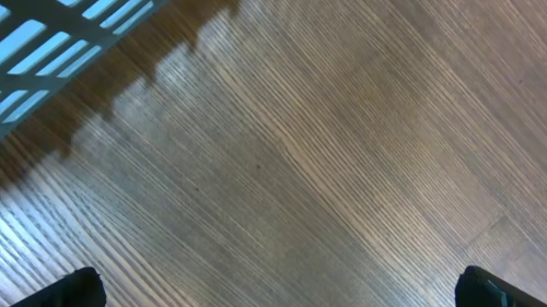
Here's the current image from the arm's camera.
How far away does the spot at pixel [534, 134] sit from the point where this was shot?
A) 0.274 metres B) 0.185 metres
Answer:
A) 0.274 metres
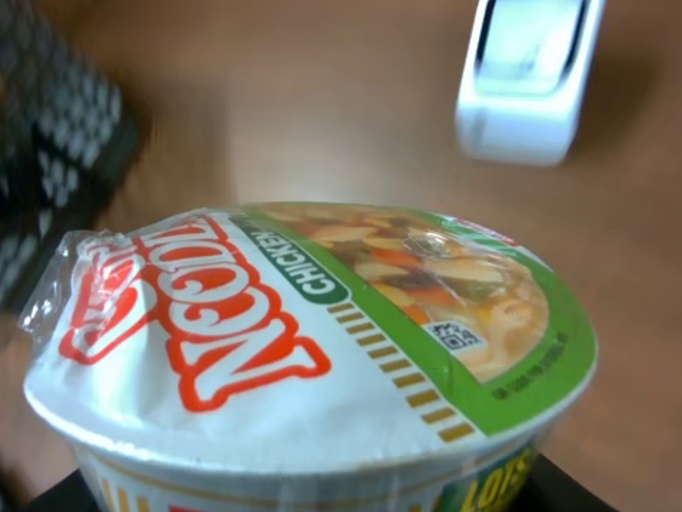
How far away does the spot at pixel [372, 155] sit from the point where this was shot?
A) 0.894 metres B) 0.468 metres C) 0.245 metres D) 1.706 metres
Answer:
B) 0.468 metres
